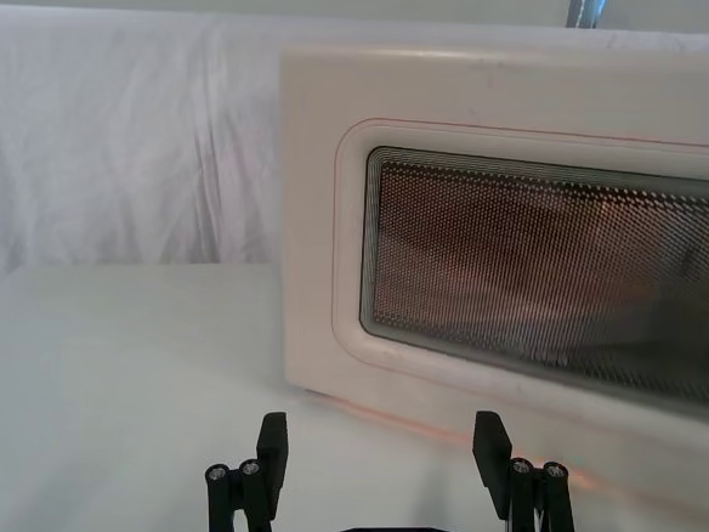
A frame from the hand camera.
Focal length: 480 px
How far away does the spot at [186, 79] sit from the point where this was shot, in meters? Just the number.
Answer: 0.612
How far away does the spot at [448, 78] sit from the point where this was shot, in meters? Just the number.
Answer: 0.280
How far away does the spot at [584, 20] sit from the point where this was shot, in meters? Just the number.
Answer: 0.853
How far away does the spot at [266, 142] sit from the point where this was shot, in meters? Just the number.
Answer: 0.651
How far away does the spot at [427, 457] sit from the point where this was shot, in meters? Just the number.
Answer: 0.332
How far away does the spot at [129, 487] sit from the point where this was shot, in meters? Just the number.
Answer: 0.304
